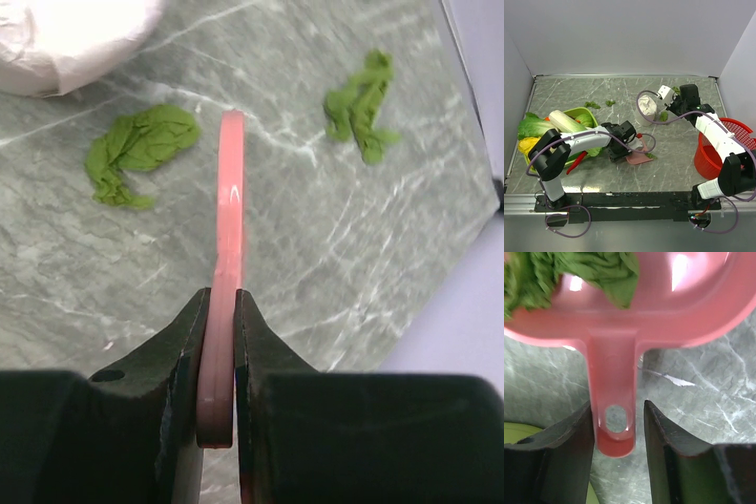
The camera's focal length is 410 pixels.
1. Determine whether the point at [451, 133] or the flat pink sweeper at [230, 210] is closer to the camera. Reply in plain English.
Should be the flat pink sweeper at [230, 210].
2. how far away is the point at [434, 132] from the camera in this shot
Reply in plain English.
Roughly 43.9 cm.
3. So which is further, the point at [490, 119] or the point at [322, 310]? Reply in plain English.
I think the point at [490, 119].
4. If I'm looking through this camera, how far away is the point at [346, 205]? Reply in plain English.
39.5 cm or so.
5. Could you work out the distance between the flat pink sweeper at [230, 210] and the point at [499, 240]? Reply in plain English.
Estimated: 51.9 cm.
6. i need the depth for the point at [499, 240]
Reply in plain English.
55.1 cm.
